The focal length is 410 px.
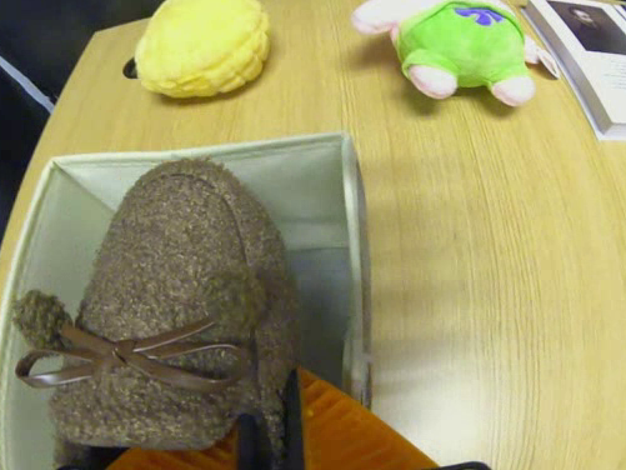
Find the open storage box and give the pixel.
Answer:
[336,173]

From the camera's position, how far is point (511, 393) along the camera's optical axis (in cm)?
27.9

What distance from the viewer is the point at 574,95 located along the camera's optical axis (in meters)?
0.376

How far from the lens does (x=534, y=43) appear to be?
0.380m

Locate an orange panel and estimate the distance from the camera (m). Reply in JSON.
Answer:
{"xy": [356, 440], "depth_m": 0.096}

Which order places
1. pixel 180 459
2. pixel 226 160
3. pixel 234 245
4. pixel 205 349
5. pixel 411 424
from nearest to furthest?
pixel 180 459
pixel 205 349
pixel 234 245
pixel 226 160
pixel 411 424

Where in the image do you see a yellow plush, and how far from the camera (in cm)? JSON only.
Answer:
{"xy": [203, 40], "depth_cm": 35.7}

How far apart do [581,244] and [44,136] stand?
0.654m

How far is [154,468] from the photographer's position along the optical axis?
0.259 ft

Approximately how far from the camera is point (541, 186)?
34.3 centimetres

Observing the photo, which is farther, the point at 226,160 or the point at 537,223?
the point at 537,223

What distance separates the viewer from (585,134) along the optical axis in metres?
0.356

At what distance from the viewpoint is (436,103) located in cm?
39.5

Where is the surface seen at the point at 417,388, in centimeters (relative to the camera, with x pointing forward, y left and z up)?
(29.5, -8.4, -13.8)

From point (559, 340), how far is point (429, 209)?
0.582 ft

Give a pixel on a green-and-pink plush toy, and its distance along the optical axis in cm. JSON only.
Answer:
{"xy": [455, 48], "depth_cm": 31.2}

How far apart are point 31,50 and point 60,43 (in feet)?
0.278

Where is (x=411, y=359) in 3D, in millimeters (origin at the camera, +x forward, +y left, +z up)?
(305, -79, -113)

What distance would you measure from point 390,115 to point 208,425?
37.4 cm

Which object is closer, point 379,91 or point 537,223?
point 537,223

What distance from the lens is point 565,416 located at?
0.855 feet
